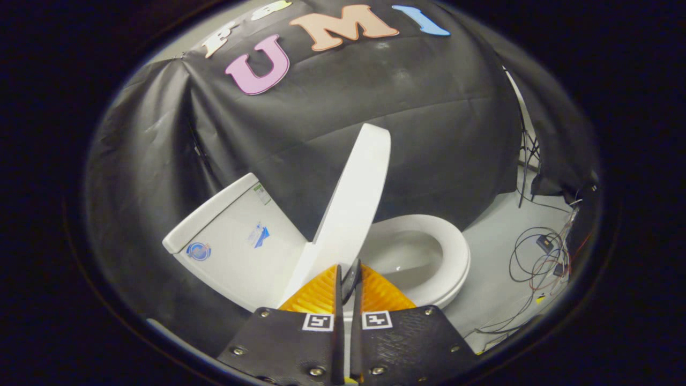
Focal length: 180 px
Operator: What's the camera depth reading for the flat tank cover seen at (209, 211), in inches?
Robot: around 11.2 inches
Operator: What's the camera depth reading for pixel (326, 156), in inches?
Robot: around 25.9 inches
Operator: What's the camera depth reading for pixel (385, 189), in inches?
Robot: around 27.3 inches
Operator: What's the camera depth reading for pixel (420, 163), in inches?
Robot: around 24.1 inches
